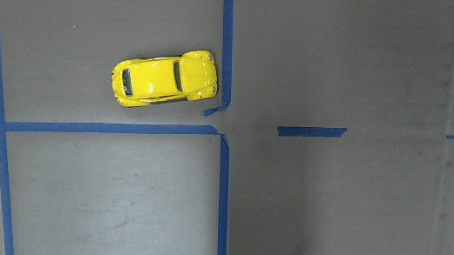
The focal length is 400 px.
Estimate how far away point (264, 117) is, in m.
0.432
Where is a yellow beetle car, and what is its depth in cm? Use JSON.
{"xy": [187, 77], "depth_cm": 39.6}
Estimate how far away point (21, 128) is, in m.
0.433
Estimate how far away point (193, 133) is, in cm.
43.4
